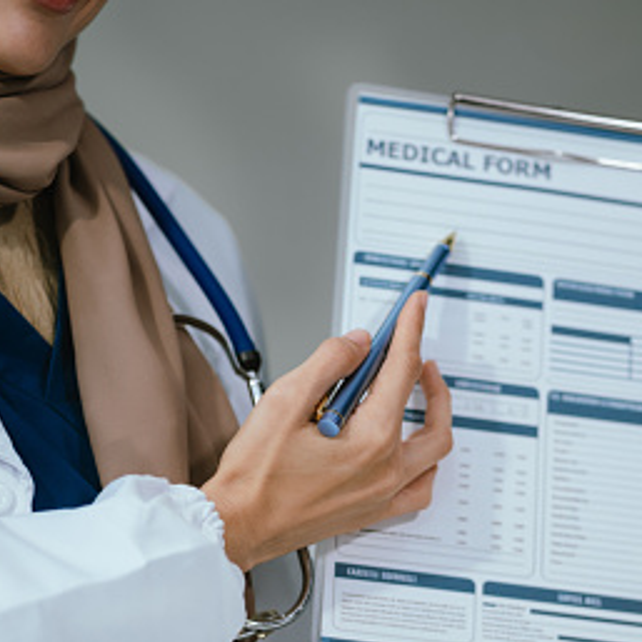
**Question:** Given 200 cm, is the clipboard at (548, 385) nearer the camera than that? Reply YES or NO.
**Answer:** YES.

**Question:** Estimate the distance that separates the navy blue top at (36, 413) and the point at (525, 460).
**Answer:** It comes to 27.1 cm.

**Question:** Along the viewing direction, how far away is the metal clipboard clip at (565, 121)?
**Answer:** That's 115.8 cm.

**Question:** What's the distance to the navy blue top at (36, 413) from the camera position?
**Answer:** 109.0 cm or so.

**Question:** The point at (525, 460) is how far from the camera?
**Answer:** The camera is 110.3 cm from the point at (525, 460).

**Question:** Is the point at (26, 603) at a shallower depth than the blue pen at (378, 350)? Reply YES or NO.
**Answer:** YES.

**Question:** Is the point at (153, 388) in excess of 50 cm from the lens? Reply YES or NO.
**Answer:** YES.

**Question:** Distance of the point at (338, 510) from the lens?
**Answer:** About 103.8 cm from the camera.

